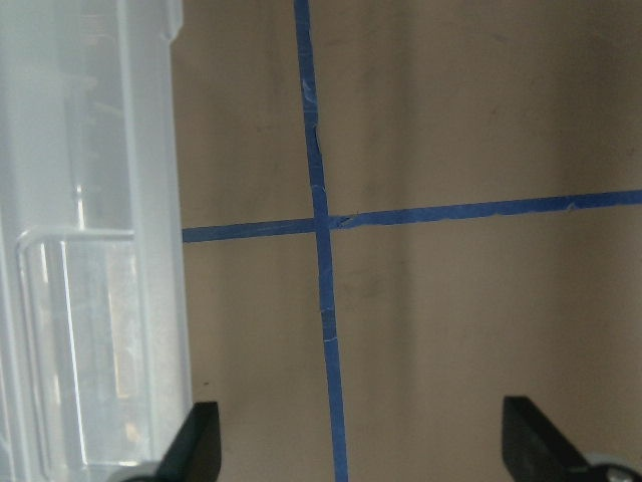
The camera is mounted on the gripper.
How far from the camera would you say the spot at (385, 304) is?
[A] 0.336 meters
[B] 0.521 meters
A
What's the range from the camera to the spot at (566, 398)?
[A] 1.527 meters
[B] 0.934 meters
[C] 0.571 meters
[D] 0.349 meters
D
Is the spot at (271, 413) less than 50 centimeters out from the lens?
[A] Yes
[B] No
A
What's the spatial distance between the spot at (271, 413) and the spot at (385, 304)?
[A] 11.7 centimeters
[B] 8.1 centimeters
A
